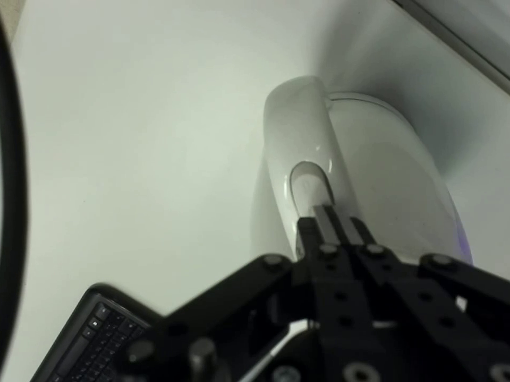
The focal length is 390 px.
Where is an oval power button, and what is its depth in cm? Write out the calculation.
Location: (309, 183)
Edge pixels: (291, 193), (328, 182)
Span in the image = sqrt((328 - 291)^2 + (193 - 182)^2) = 39 px
Real span: about 1.8 cm
Depth = focal length * real span / span in the image = 390 * 1.8 / 39 = 18.0 cm
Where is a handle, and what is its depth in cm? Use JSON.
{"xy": [294, 114], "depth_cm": 20.0}
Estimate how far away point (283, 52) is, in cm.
36.5
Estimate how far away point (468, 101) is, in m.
0.358
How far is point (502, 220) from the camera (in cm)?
40.3
